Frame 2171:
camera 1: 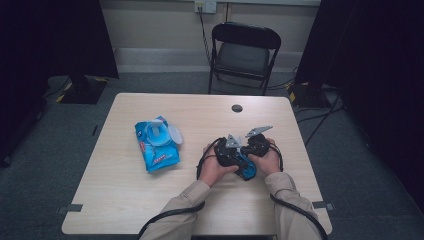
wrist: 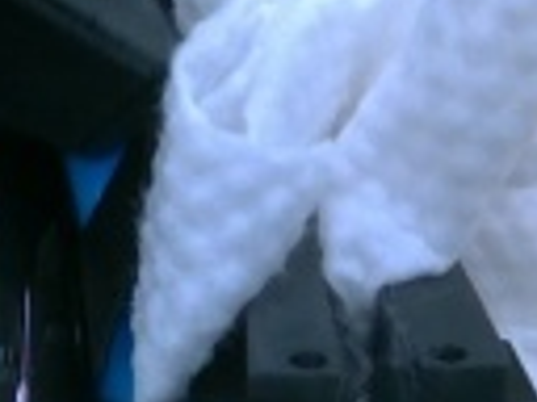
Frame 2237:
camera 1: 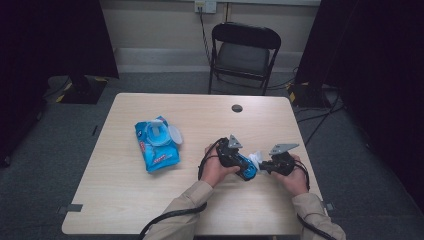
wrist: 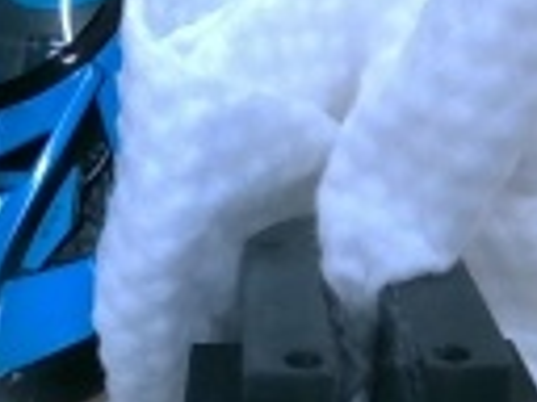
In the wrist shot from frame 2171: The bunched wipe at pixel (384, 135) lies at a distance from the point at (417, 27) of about 9 mm.
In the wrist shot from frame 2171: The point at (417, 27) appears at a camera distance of 73 mm.
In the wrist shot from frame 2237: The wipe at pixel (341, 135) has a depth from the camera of 80 mm.
